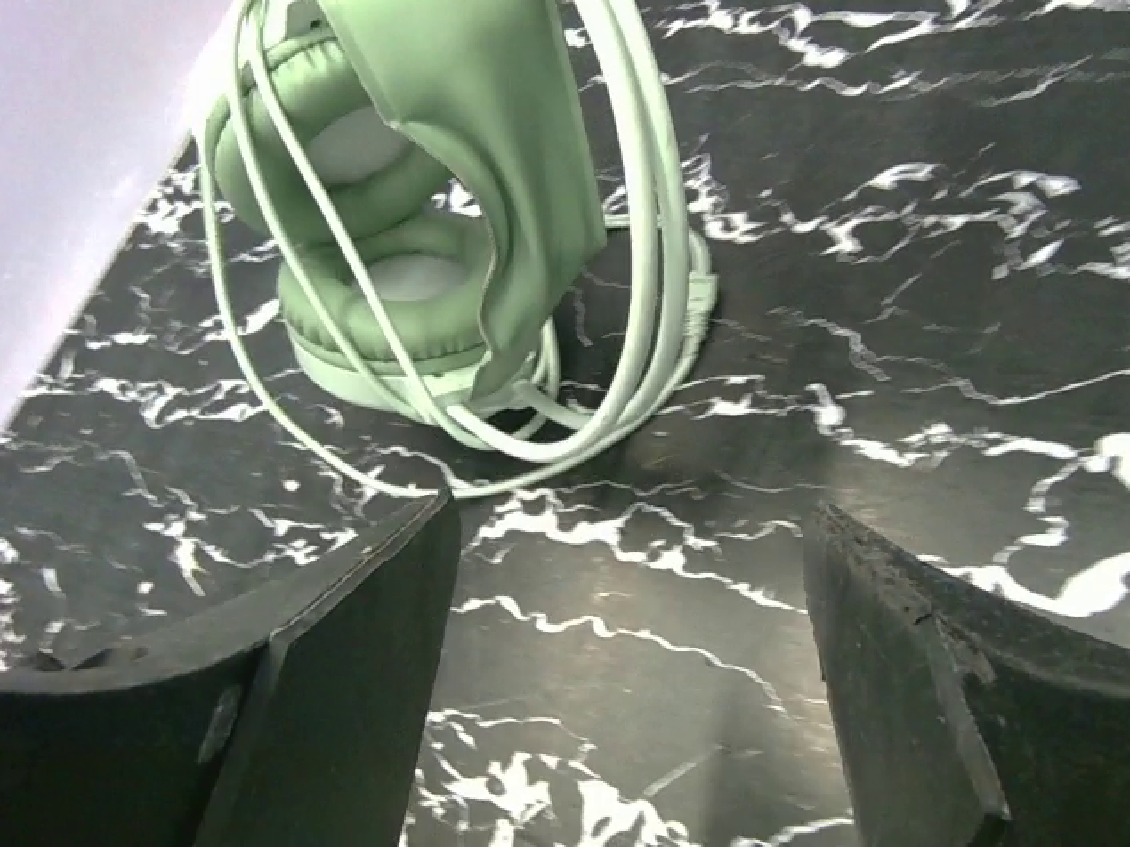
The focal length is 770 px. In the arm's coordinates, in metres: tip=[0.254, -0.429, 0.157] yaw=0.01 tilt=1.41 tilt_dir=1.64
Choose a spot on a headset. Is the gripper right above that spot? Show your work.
Headset: pixel (392, 91)
Spot straight below the gripper: (762, 666)
Gap right in the image ≈ -0.040 m
Gap up in the image ≈ 0.089 m
Image right, in the arm's axes = (cos(yaw), sin(yaw)) = (cos(0.01), sin(0.01)) = (1.000, 0.010)
Image up, in the arm's axes = (-sin(yaw), cos(yaw)) = (-0.010, 1.000)
Move = gap right * image right + gap up * image up = -0.040 * (1.000, 0.010) + 0.089 * (-0.010, 1.000) = (-0.041, 0.089) m
Goal = tip + move = (0.254, -0.429) + (-0.041, 0.089) = (0.213, -0.340) m
Distance to move = sqrt((-0.041)^2 + 0.089^2) = 0.098 m
Lined up (within 0.02 m)? 0.098 >= 0.02, so no
